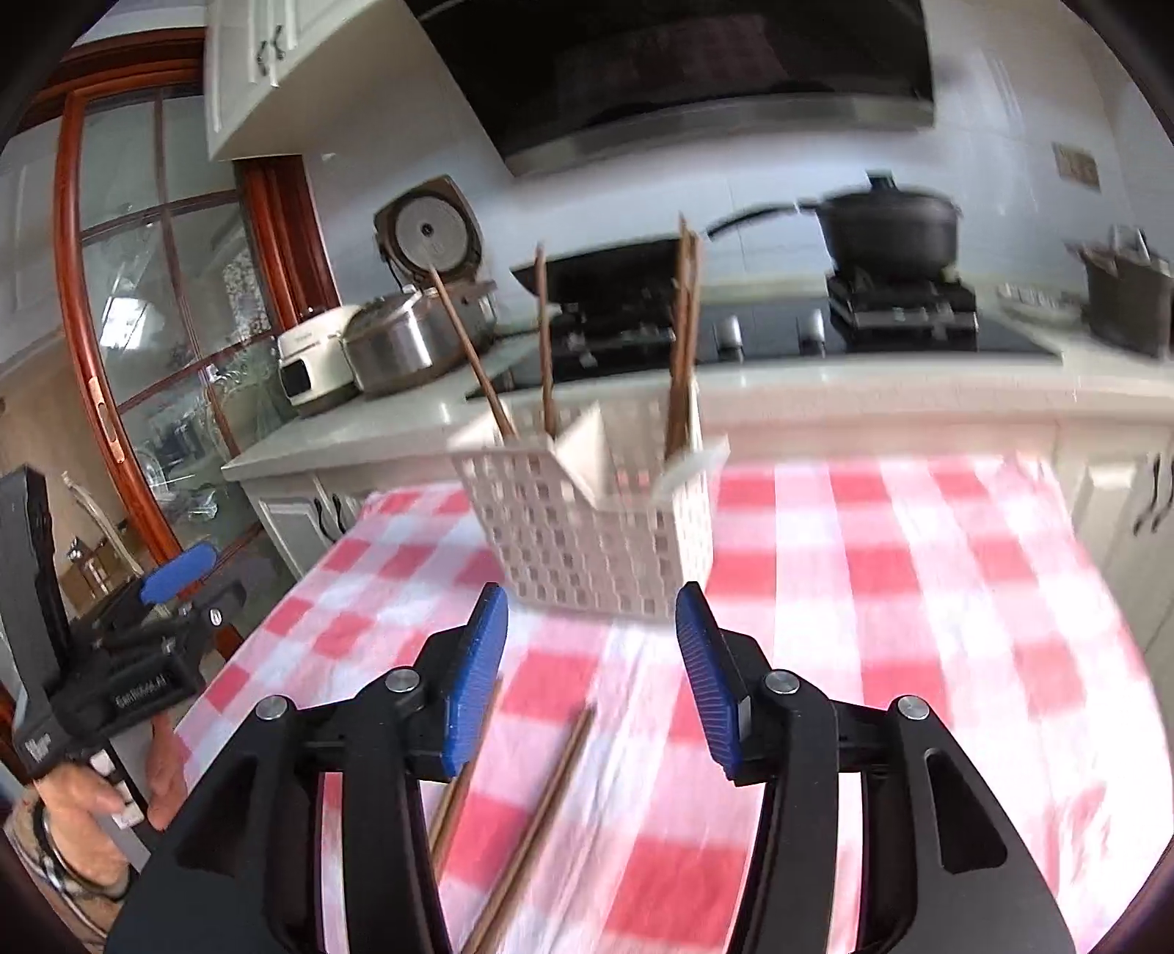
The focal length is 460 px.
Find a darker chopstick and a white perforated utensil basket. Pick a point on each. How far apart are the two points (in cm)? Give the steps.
Darker chopstick: at (491, 398), depth ~ 32.0 cm
White perforated utensil basket: at (577, 525), depth ~ 27.3 cm
Difference in the image plane ~ 10.8 cm
Depth difference = 32.0 - 27.3 = 4.7 cm
Total distance = sqrt(difference in the image plane**2 + depth difference**2) = sqrt(10.8**2 + 4.7**2) = 11.8 cm
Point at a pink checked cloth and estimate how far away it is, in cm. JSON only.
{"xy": [943, 581], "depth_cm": 24.8}
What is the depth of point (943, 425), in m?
0.349
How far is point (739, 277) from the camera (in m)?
0.856
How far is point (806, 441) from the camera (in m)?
0.414
